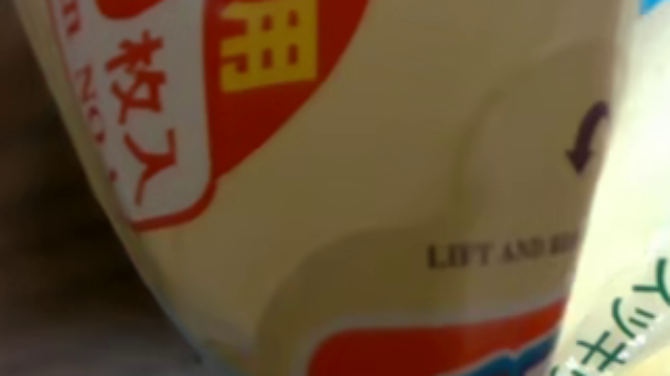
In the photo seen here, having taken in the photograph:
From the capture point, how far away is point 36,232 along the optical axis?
0.332 ft

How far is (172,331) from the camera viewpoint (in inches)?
4.19

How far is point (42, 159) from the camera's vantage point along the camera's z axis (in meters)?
0.099

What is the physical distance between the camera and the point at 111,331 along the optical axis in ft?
0.345

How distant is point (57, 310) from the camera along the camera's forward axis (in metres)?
0.103

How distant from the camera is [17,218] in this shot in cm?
10.0

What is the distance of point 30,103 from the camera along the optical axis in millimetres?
98

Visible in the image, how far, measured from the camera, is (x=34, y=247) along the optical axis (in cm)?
10.1
